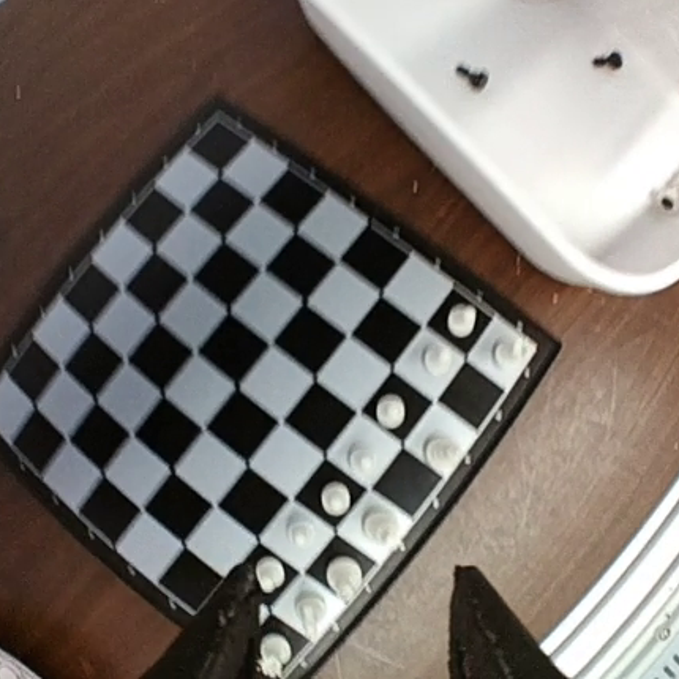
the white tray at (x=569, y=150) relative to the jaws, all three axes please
right 6.1in / up 2.0in / forward 12.2in
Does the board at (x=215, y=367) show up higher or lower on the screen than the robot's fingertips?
higher
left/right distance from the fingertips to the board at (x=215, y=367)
left 3.2in
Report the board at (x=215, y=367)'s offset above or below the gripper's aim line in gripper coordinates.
down 2.5in
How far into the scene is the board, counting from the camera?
11.9in
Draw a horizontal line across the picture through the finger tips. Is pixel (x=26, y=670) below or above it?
below
